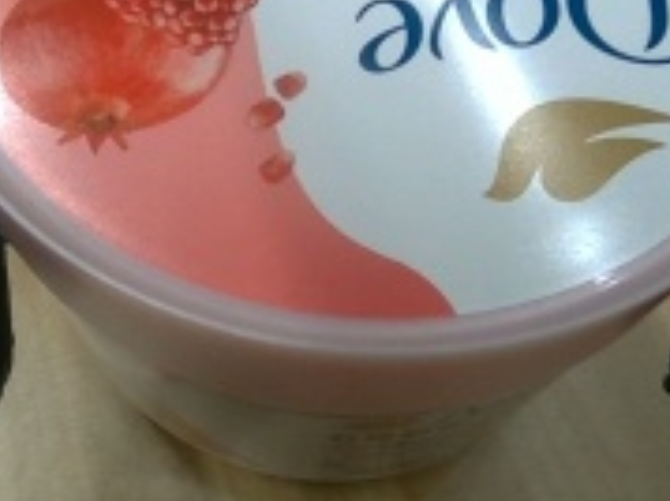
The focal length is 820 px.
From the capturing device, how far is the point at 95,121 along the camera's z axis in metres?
0.07

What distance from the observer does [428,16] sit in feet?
0.23

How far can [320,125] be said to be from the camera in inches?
2.64

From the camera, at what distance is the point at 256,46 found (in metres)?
0.07

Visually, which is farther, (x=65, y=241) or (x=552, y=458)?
(x=552, y=458)

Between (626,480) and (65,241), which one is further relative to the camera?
(626,480)

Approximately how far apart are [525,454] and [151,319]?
10.3 centimetres

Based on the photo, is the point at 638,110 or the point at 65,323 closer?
the point at 638,110

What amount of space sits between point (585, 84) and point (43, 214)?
4.6 centimetres

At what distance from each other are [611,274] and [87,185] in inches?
1.65

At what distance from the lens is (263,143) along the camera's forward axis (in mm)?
66

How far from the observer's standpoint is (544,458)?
0.15 meters

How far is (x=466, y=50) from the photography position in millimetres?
70

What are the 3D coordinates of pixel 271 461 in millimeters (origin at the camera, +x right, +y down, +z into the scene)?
(-10, 31, 123)

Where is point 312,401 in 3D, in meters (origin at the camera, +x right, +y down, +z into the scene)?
(-0.002, 0.013, 0.072)

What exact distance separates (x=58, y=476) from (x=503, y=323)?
0.327ft

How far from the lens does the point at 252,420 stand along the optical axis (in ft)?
0.28

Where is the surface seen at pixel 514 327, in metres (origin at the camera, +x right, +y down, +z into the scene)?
(0.014, 0.006, 0.065)

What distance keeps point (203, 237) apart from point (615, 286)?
0.106 ft

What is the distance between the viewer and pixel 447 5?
72 mm

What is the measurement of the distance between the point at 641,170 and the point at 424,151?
0.02m
